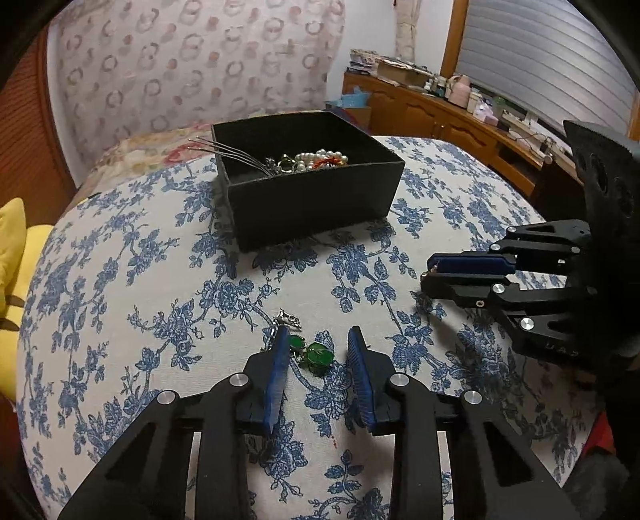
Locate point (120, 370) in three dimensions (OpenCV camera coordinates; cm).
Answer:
(-12.2, 6.0, 10.4)

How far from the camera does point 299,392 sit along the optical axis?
116 millimetres

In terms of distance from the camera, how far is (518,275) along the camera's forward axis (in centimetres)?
18.6

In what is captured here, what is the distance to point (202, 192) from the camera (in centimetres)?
21.1

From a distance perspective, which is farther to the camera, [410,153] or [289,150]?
[410,153]

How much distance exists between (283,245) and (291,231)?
1.2cm

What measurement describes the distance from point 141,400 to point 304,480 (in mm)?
98

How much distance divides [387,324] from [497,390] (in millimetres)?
94

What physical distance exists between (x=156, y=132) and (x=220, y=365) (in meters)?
2.115

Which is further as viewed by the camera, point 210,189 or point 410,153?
point 410,153

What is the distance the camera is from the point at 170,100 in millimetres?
1265

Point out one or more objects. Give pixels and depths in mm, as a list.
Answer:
- silver charm (316,354): 122 mm
- wooden sideboard (460,116): 1024 mm
- blue floral cloth (120,280): 142 mm
- black box (312,200): 157 mm

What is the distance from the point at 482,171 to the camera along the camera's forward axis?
1.087 ft

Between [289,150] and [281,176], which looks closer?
[281,176]

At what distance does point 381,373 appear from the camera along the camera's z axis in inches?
3.40

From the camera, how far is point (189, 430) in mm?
61

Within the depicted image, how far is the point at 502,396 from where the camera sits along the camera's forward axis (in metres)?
0.115

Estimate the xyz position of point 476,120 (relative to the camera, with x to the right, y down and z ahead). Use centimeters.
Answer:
(87.5, -84.8, 97.3)
